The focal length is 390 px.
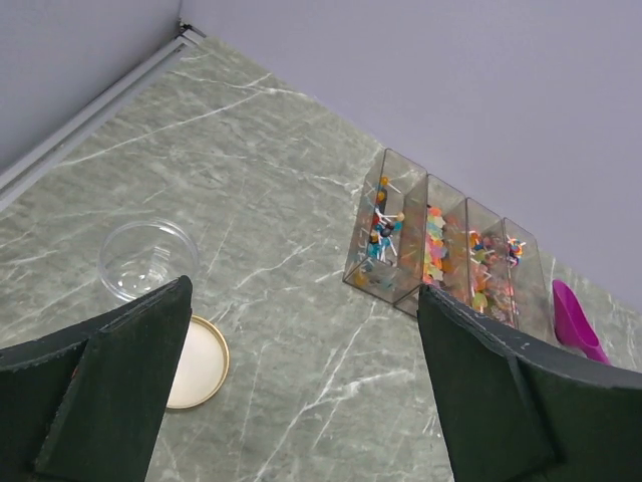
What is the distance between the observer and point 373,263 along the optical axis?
47.6 centimetres

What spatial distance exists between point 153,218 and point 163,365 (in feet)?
1.112

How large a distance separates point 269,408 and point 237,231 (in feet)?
0.661

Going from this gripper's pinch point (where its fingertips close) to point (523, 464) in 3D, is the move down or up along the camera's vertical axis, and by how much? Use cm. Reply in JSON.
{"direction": "down", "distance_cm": 2.4}

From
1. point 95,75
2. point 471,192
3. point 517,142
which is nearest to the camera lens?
point 95,75

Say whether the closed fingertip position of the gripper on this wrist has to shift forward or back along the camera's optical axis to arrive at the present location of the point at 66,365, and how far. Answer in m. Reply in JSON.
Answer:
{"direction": "back", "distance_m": 0.073}

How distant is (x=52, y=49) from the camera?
401 mm

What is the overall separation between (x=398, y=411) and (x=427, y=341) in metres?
0.356

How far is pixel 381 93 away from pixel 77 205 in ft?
1.577

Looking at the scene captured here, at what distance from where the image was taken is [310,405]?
0.402 meters

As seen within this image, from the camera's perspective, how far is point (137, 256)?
398 millimetres

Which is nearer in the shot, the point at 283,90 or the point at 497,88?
the point at 497,88

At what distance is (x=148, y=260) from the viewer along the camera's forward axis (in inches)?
15.78

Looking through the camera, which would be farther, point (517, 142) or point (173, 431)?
point (517, 142)

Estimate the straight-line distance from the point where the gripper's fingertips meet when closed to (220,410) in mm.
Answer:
265

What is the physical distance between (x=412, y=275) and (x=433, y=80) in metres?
0.326

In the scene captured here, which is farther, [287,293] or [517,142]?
[517,142]

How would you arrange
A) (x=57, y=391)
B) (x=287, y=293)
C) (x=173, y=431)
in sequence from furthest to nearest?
(x=287, y=293), (x=173, y=431), (x=57, y=391)

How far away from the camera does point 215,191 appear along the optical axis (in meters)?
0.484

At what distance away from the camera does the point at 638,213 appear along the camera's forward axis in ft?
2.229

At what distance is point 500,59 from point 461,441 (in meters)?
0.609

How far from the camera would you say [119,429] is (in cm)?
9.7

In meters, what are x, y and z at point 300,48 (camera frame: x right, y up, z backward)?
(-0.031, 0.315, -0.632)

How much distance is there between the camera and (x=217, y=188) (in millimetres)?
487

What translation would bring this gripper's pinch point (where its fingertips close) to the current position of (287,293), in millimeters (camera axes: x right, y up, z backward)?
(-32, -40, -308)

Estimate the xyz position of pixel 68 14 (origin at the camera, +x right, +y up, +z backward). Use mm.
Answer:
(-257, 235, -398)

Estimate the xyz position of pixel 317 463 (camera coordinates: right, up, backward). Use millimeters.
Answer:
(-2, -212, -376)
